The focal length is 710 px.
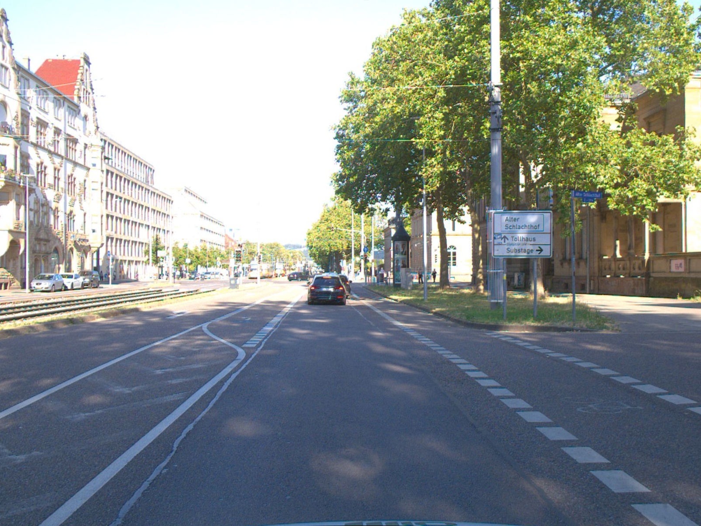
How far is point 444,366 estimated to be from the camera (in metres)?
10.6

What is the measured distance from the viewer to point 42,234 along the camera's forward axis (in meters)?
66.6

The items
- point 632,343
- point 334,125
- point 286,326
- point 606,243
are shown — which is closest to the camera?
point 632,343

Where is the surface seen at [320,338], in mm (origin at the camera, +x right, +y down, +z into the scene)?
(-658, 1585, 15707)

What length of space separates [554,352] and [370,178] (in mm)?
37909

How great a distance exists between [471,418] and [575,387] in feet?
7.66

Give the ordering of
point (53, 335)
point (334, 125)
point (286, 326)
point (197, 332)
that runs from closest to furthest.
point (53, 335)
point (197, 332)
point (286, 326)
point (334, 125)

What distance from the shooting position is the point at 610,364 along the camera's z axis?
10.4 m

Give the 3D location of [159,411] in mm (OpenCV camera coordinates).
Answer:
(-1979, 1469, 7377)

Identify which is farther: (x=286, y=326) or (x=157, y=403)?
(x=286, y=326)

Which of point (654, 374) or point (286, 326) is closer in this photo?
point (654, 374)

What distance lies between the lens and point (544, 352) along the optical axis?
12429 mm

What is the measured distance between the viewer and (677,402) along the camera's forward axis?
7664mm

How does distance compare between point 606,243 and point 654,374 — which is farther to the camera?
point 606,243

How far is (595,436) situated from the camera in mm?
6139

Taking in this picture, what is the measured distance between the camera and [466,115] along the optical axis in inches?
1290

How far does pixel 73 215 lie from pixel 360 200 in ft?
128

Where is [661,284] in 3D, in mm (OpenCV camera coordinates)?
(13362, 897, 30153)

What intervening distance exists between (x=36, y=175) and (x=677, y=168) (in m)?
57.3

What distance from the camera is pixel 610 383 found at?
9.03 meters

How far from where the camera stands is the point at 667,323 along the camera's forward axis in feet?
55.1

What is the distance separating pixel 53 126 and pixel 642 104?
183 feet

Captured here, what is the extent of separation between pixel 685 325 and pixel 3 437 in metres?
14.4
